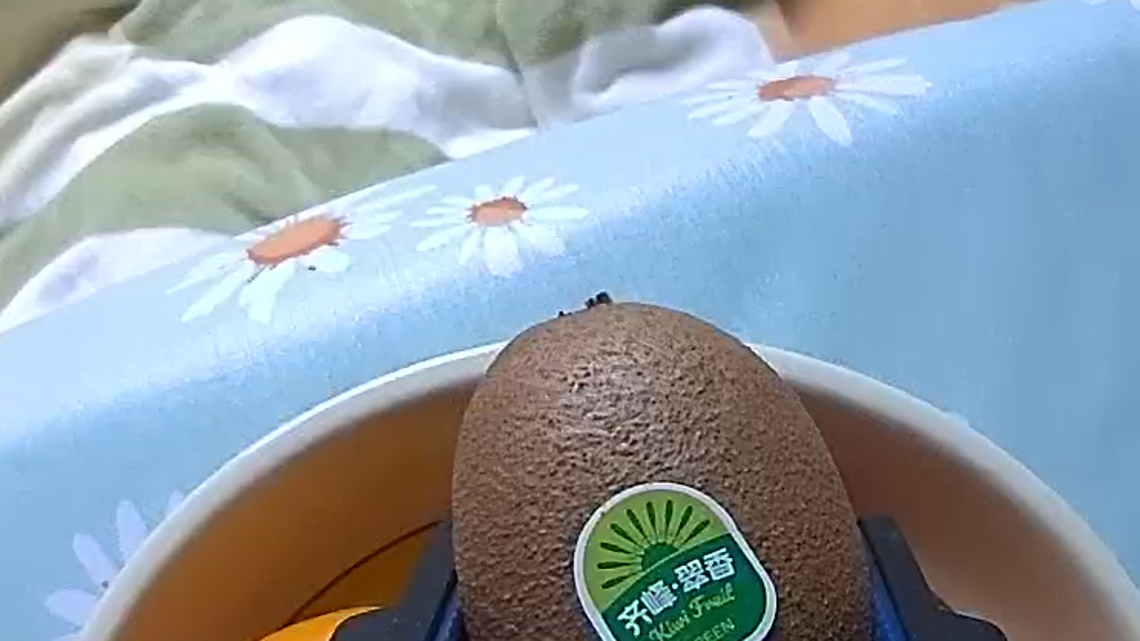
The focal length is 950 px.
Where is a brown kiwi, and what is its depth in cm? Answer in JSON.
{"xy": [658, 554], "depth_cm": 9.1}
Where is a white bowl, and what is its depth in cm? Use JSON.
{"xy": [1037, 505], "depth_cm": 14.9}
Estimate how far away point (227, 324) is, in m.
0.18
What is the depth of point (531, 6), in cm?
40.1
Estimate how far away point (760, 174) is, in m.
0.21
